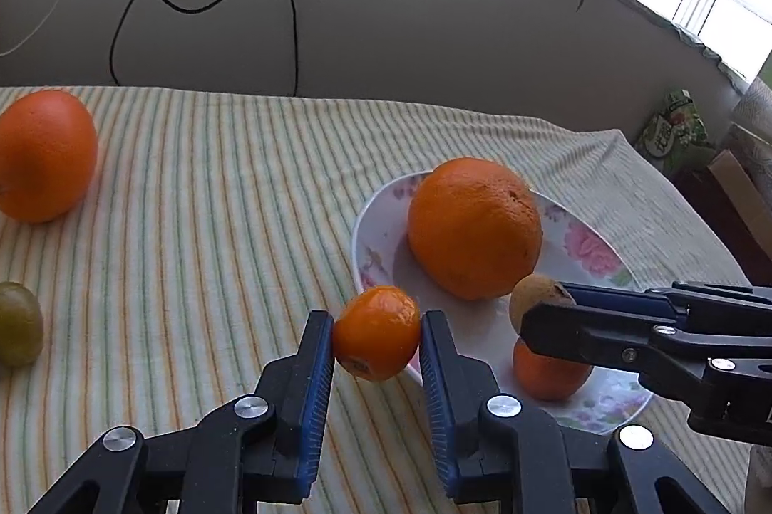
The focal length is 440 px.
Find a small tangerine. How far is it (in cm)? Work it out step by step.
Pixel: (377, 333)
Edges: (351, 374), (405, 292)
Span in the image = sqrt((405 - 351)^2 + (374 - 292)^2) = 98 px
True span: about 2.6 cm
Depth = focal length * true span / span in the image = 440 * 2.6 / 98 = 11.7 cm
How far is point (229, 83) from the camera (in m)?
0.506
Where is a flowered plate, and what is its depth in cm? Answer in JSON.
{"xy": [600, 262], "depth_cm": 24.8}
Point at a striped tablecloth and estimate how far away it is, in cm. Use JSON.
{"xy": [215, 194], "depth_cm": 23.5}
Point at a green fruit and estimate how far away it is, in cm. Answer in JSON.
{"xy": [8, 324], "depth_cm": 11.9}
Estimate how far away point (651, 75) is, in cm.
72.1
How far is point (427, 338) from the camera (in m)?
0.105
